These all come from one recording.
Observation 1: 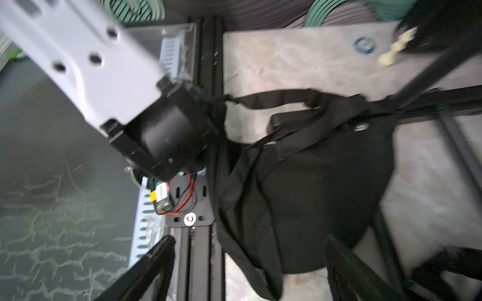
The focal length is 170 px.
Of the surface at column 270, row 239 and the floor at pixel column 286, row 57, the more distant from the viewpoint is the floor at pixel column 286, row 57.
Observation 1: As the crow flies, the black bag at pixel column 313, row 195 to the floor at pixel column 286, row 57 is 0.271m.
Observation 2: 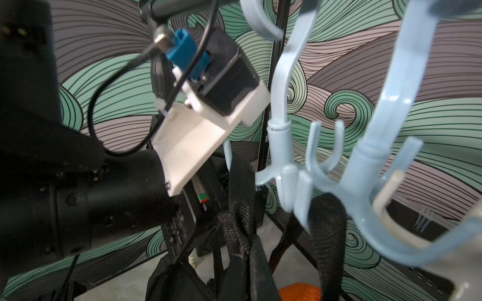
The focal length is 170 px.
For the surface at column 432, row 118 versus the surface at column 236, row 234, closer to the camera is the surface at column 236, row 234.
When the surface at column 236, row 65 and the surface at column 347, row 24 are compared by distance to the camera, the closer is the surface at column 236, row 65.
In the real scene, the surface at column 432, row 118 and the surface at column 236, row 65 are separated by 0.512m, point to point.
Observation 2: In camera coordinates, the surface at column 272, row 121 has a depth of 0.113m.
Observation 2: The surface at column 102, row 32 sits 0.379m from the camera.
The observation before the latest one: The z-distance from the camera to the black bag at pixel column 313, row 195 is 0.241m.
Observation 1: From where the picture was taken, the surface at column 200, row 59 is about 0.349m away.
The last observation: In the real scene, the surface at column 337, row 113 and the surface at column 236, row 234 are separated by 0.548m, point to point.
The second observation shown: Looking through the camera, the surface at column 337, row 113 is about 0.528m away.
